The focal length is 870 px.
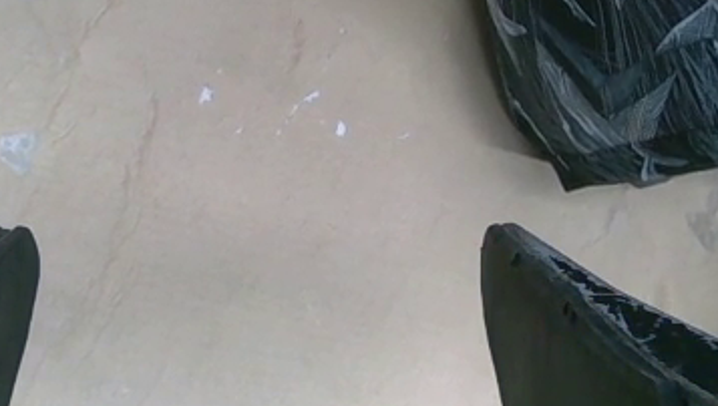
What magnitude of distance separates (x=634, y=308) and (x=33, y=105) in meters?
0.289

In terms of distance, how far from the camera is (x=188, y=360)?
1.250ft

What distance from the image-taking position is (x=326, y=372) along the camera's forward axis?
1.372 ft

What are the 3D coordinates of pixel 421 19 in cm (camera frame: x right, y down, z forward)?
(3.2, -9.5, 44.1)

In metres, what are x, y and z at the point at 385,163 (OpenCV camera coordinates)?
(0.012, -0.020, 0.433)

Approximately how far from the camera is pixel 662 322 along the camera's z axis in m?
0.102

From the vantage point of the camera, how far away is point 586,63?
1.125 ft

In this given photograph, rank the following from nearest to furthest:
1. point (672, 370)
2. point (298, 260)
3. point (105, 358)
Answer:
1. point (672, 370)
2. point (105, 358)
3. point (298, 260)

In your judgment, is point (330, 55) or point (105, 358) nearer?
point (105, 358)

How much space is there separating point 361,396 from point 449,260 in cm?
8.2

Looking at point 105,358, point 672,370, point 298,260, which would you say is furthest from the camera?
point 298,260

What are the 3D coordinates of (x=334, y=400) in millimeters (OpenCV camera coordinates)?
(-12, 92, 422)

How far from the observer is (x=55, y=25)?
0.342 meters

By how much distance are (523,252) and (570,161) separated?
290mm

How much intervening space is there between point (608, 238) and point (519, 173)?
7.7 centimetres

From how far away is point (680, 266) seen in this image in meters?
0.550

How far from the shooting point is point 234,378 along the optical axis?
15.46 inches

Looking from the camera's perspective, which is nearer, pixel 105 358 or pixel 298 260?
pixel 105 358

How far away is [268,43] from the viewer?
0.395m

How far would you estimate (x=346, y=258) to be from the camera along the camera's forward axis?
1.383ft

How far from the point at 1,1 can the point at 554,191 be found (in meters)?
0.309

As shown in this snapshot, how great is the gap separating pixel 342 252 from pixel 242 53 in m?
0.107

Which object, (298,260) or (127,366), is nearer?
(127,366)
